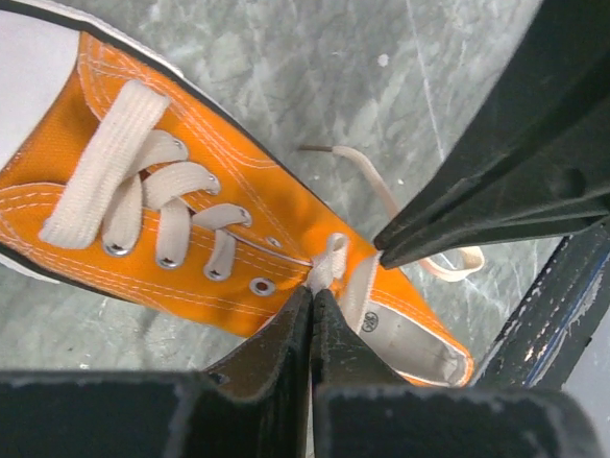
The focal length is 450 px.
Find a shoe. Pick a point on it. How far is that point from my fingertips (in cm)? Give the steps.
Where the fingertips would meet: at (315, 296), depth ≈ 14.9 cm
Shoe: at (75, 165), depth ≈ 13.4 cm
Forward = object depth − fingertip depth = 13.4 − 14.9 = -1.5 cm
Right of the fingertips ≈ -7.1 cm
Down from the fingertips ≈ -4.1 cm
Straight-line distance = √(forward² + right² + down²) = √((-1.5)² + (-7.1)² + (-4.1)²) = 8.3 cm
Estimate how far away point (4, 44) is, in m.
0.12
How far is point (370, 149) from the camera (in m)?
0.25
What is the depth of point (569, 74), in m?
0.10
